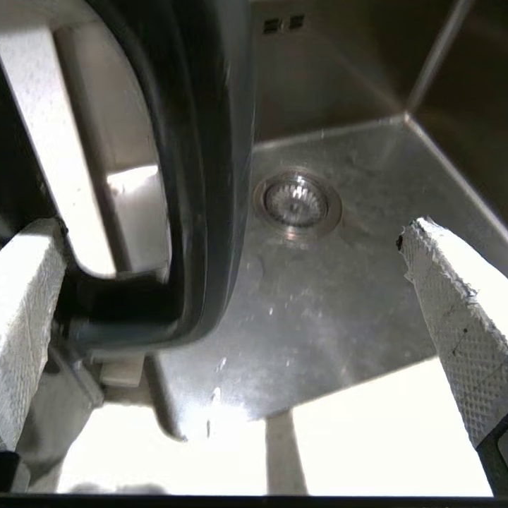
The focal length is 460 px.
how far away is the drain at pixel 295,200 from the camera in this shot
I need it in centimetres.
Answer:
61.4 cm.
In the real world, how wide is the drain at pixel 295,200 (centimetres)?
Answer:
11.1 cm.
